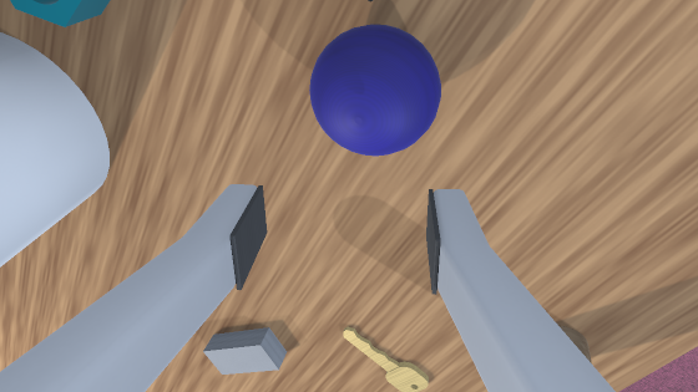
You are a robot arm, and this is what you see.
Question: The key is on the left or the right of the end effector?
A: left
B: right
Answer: B

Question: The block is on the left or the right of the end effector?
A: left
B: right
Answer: A

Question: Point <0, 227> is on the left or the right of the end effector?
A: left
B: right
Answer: A

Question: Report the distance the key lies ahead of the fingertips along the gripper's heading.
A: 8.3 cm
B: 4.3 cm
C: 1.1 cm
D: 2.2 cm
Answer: A

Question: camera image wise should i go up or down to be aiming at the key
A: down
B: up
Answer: A

